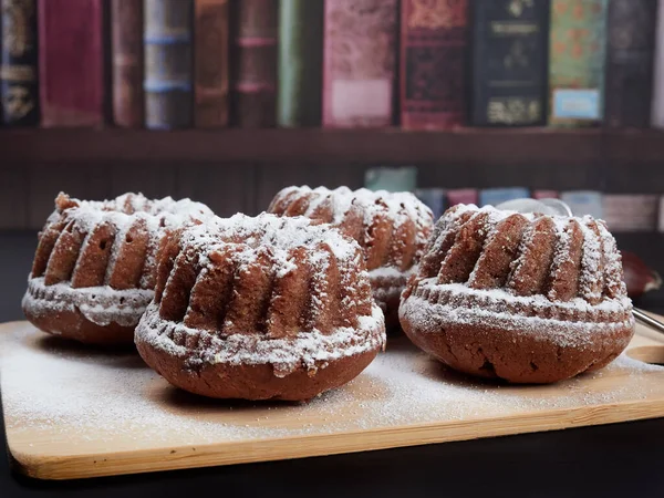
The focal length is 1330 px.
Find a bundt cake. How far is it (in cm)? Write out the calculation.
Location: (261, 309)
Opposite edges: (142, 318), (376, 307)
Span in pixels = sqrt((376 - 142)**2 + (318 - 307)**2) = 234 px
Actual span ~ 8.8 cm
Distance = focal length * actual span / span in pixels = 1330 * 8.8 / 234 = 50.0 cm
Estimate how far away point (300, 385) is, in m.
0.495
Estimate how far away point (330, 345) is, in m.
0.498
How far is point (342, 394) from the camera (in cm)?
52.0
